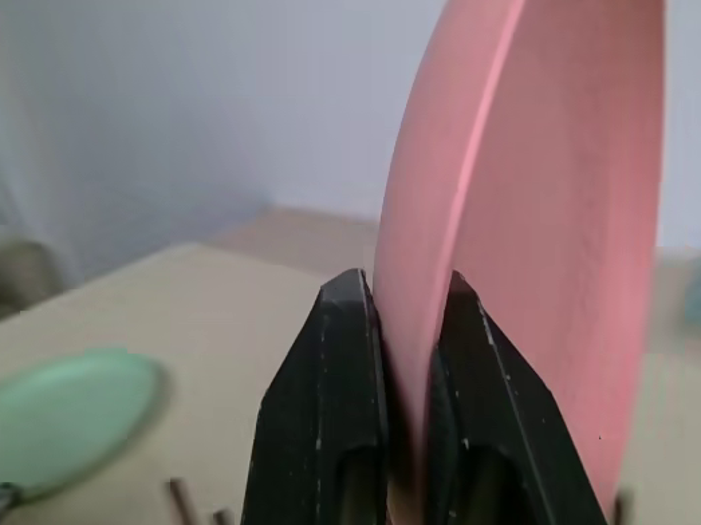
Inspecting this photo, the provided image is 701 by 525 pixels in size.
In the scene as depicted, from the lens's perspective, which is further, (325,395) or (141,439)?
(141,439)

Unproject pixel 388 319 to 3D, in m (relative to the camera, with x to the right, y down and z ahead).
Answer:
(0.005, 0.008, 0.072)

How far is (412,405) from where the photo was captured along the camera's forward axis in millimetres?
68

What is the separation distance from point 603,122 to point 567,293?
0.06 metres

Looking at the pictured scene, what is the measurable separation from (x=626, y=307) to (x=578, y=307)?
2.7 centimetres

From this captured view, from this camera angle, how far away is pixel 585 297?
0.651 ft

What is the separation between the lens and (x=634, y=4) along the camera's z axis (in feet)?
0.49

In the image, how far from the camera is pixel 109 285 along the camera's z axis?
0.81 metres

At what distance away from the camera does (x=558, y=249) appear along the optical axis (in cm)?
17.9

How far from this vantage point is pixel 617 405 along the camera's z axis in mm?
202

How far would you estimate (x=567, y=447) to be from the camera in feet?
0.20

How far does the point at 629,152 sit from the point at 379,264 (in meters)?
0.15

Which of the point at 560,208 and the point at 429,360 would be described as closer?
the point at 429,360

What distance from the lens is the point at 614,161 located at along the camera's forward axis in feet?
0.62

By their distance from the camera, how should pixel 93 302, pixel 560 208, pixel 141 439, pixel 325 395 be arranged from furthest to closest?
1. pixel 93 302
2. pixel 141 439
3. pixel 560 208
4. pixel 325 395

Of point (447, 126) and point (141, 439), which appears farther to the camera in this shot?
point (141, 439)

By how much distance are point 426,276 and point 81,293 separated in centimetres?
85.6

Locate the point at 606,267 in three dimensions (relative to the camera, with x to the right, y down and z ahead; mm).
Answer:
(97, 2, 203)

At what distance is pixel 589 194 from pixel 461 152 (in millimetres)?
142

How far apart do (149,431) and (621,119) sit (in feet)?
1.43

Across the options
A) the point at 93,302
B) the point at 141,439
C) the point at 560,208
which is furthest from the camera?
the point at 93,302

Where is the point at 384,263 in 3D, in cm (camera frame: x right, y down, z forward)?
(0.5, 0.0, 7.4)

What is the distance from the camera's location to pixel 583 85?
162 millimetres
